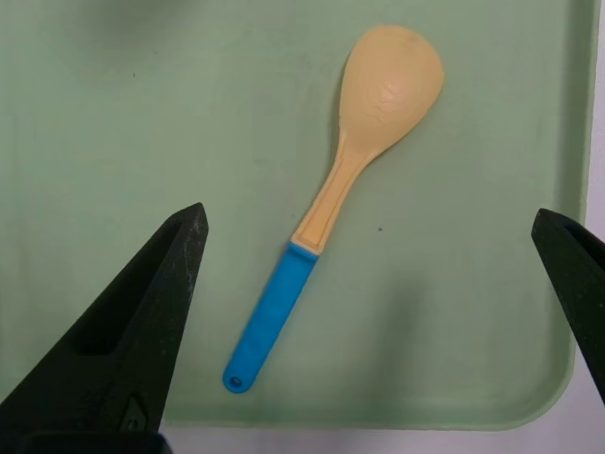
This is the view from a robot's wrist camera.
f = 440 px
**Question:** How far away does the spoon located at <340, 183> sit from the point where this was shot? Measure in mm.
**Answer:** 189

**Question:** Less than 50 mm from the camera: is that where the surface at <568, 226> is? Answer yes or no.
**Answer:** No

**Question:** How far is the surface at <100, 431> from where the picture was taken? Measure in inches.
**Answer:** 2.6

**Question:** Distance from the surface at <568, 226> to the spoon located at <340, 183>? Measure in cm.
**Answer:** 10.0

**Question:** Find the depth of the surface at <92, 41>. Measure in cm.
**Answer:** 20.4

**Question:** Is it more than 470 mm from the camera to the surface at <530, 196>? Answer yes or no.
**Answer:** No

